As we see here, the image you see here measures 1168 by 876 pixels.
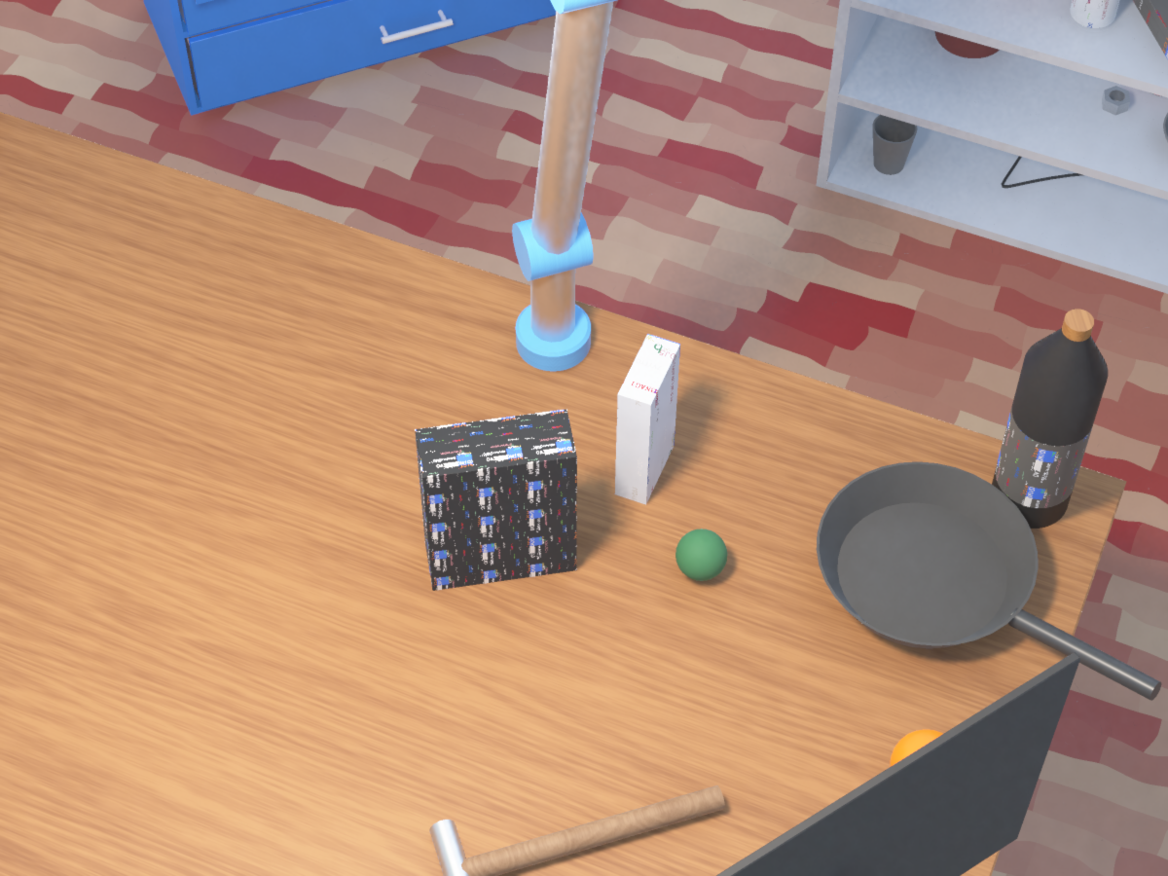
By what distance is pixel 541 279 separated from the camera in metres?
2.536

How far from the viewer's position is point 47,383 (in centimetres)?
262.4

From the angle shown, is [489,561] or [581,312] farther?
[581,312]

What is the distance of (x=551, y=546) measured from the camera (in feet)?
7.956

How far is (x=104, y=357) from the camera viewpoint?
264.8cm

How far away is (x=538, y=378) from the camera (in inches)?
103.68

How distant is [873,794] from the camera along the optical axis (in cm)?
186.2

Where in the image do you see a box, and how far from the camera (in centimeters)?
[498, 498], 233.7 centimeters

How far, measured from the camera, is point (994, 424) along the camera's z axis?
3.365 meters

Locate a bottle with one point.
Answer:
(1051,420)

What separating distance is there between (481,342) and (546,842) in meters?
0.671

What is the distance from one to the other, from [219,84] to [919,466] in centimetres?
165.6

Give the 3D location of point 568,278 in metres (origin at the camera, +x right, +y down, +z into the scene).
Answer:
(-0.017, -0.180, 2.541)

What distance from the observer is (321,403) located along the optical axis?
2.609 meters

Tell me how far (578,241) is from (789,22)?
1520 millimetres

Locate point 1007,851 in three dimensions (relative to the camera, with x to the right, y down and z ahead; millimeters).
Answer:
(556, 542, 2946)

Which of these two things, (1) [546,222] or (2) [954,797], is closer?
(2) [954,797]

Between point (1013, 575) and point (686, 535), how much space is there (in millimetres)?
361

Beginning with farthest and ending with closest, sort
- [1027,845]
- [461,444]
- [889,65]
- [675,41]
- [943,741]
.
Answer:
[675,41] > [889,65] > [1027,845] > [461,444] > [943,741]
